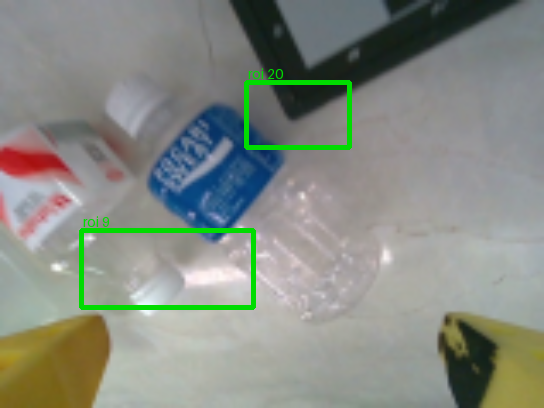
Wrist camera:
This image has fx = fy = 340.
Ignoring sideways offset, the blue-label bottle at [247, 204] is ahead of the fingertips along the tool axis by 0.08 metres.
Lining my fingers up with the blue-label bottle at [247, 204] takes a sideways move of 0.01 metres to the left.
